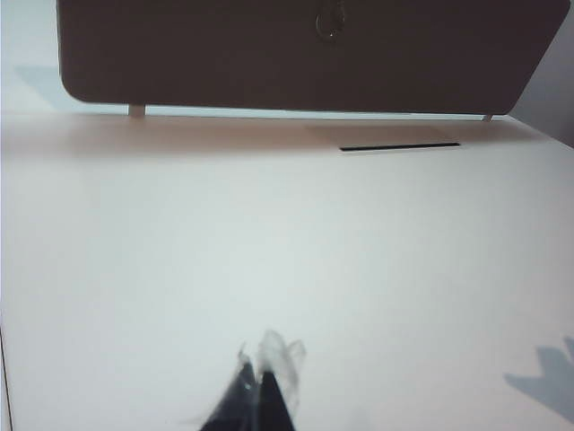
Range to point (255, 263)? Around 42.2cm
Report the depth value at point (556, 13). Around 105.0cm
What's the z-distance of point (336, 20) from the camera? Around 71.3cm
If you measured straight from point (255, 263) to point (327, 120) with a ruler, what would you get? Around 50.5cm
